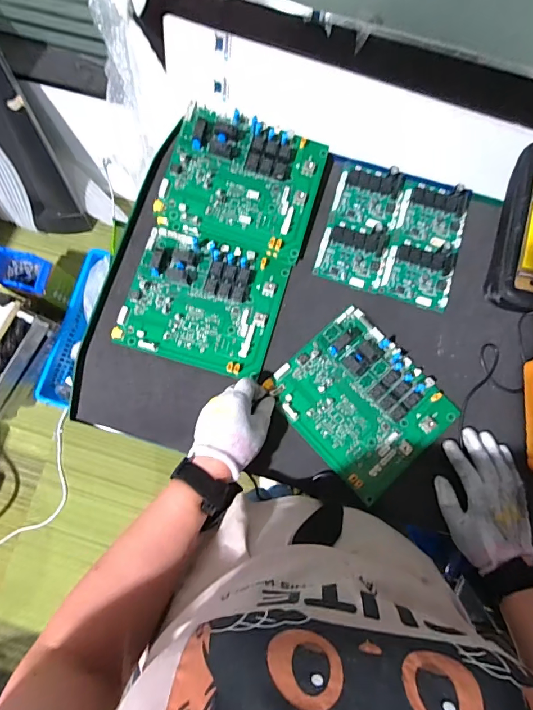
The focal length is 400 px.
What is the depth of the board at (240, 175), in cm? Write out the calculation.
Edges: (169, 163), (314, 204)
Physical size ≈ 20.9 cm
Apparent size = √((314 - 169)² + (204 - 163)²) = 151 px
Distance from the camera = focal length × physical size / apparent size = 400 × 20.9 / 151 = 55.4 cm
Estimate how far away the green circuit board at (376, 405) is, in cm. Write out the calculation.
Edges: (304, 345), (415, 458)
Physical size ≈ 20.3 cm
Apparent size = √((415 - 304)² + (458 - 345)²) = 158 px
Distance from the camera = focal length × physical size / apparent size = 400 × 20.3 / 158 = 51.4 cm
